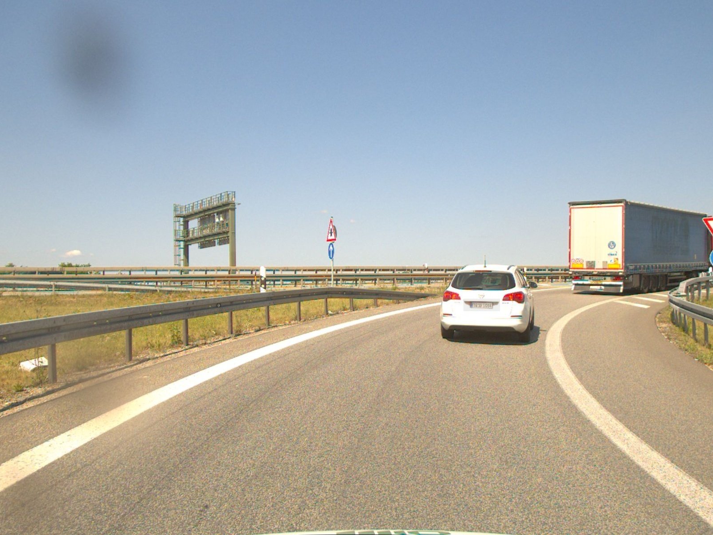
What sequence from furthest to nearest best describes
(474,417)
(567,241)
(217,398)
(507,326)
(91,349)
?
(567,241) > (507,326) > (91,349) > (217,398) > (474,417)

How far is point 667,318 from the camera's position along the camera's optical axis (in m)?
20.0

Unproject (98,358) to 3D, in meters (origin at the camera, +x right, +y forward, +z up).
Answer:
(-3.79, 10.56, -1.27)

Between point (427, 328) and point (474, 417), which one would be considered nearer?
point (474, 417)

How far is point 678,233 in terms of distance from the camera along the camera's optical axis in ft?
124

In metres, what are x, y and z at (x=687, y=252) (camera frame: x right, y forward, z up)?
(17.97, 39.05, 0.77)

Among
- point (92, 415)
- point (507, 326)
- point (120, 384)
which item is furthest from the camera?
point (507, 326)

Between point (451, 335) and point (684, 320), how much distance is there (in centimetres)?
700

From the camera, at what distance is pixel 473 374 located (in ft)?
32.5

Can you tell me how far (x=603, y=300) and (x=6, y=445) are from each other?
24.0m

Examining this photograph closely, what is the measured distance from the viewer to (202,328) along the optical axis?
15.3m

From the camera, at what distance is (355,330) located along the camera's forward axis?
15.1m

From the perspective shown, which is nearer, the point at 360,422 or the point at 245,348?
the point at 360,422

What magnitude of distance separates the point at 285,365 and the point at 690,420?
202 inches

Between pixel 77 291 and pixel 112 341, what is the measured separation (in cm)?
2022

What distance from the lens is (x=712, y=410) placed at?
7789 mm

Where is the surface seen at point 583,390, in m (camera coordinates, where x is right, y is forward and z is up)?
(2.78, 8.81, -1.43)

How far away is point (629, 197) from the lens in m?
32.0

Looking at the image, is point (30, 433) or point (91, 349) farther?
point (91, 349)

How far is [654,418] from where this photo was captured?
731cm

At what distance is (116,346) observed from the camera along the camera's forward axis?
11.9 m

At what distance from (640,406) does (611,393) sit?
0.65m

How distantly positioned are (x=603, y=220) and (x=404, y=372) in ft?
80.0
